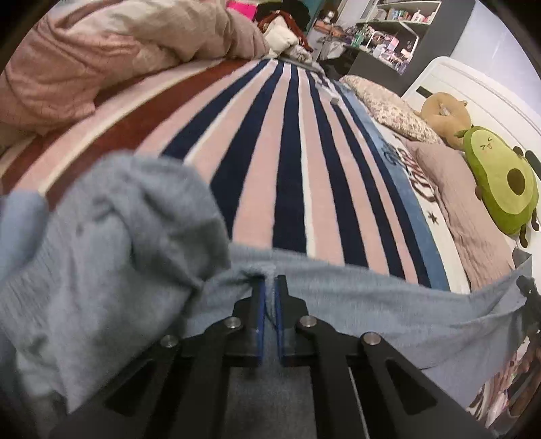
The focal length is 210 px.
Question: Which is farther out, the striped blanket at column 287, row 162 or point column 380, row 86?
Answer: point column 380, row 86

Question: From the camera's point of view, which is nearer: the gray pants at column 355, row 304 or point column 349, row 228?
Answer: gray pants at column 355, row 304

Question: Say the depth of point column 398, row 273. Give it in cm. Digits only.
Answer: 20.7

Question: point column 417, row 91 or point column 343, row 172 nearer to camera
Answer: point column 343, row 172

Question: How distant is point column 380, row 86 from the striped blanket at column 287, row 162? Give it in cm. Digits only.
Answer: 112.9

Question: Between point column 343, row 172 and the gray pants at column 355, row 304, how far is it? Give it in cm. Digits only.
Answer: 20.5

